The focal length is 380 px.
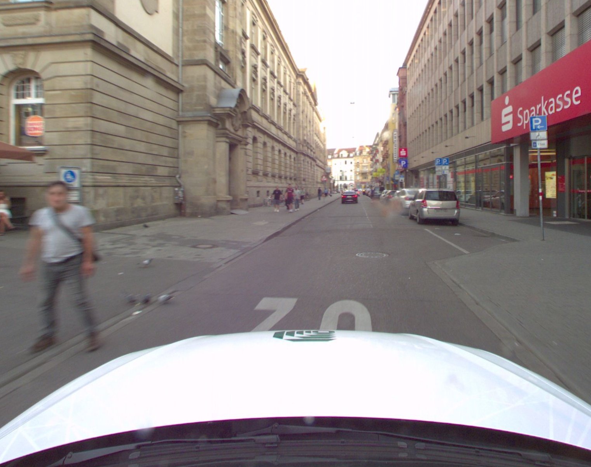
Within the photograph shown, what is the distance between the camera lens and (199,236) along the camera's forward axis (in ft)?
41.4

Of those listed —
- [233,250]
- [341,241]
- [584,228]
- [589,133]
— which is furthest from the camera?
[589,133]

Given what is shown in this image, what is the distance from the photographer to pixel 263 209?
26484 millimetres

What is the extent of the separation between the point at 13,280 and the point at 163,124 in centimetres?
1201

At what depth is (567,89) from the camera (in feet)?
35.9

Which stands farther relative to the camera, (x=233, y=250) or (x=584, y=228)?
(x=584, y=228)

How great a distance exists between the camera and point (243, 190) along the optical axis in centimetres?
2310

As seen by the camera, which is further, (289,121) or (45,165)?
(289,121)

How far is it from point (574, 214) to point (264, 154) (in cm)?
2389

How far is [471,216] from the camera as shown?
763 inches

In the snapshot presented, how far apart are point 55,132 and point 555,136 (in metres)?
18.8

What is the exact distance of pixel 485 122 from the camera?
21.2 metres

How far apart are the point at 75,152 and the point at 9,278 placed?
731 centimetres

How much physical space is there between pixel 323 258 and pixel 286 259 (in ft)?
2.77

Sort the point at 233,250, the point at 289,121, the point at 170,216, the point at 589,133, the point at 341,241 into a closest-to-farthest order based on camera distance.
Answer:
the point at 233,250 < the point at 341,241 < the point at 589,133 < the point at 170,216 < the point at 289,121

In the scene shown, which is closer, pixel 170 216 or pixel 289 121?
pixel 170 216

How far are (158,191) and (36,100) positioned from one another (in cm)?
546

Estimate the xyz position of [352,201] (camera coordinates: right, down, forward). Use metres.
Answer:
(6.32, -3.58, 41.71)

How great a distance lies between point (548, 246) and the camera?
358 inches

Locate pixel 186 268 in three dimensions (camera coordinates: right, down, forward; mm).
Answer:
(-2205, 664, 7807)

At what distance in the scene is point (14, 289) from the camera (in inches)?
237

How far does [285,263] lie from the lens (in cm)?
819

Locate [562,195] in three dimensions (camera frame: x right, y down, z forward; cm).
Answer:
(1170, -169, 1636)
